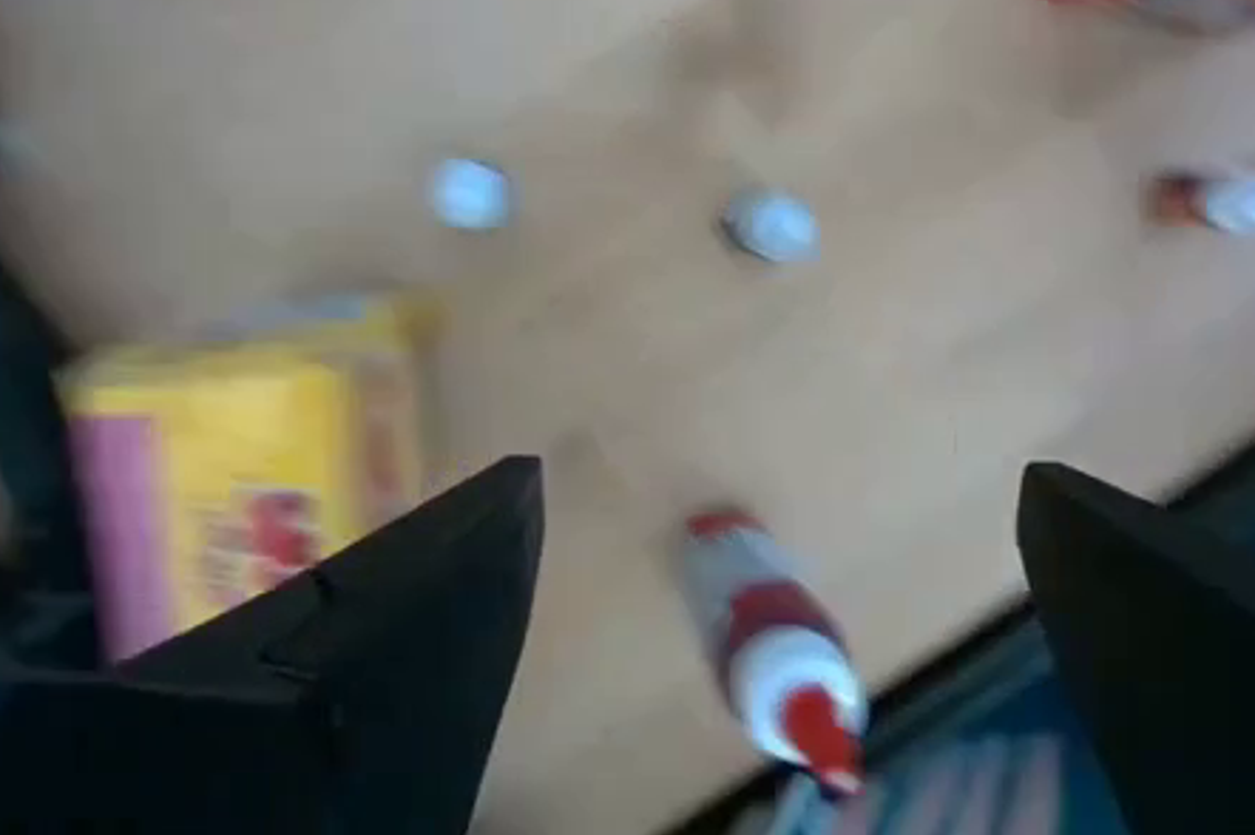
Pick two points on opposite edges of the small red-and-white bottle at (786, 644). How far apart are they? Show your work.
Actual span ≈ 3.1 cm
Edges: (717, 676), (833, 624)
Apparent span = sqrt((833 - 717)^2 + (676 - 624)^2) = 127 px
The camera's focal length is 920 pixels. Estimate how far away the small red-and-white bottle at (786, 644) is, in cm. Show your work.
Depth = focal length * actual span / apparent span = 920 * 3.1 / 127 = 22.5 cm
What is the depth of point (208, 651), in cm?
6.1
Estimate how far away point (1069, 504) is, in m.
0.09
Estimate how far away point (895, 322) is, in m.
0.31
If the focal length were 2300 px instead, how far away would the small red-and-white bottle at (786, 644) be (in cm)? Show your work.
Depth = focal length * actual span / apparent span = 2300 * 3.1 / 127 = 56.1 cm
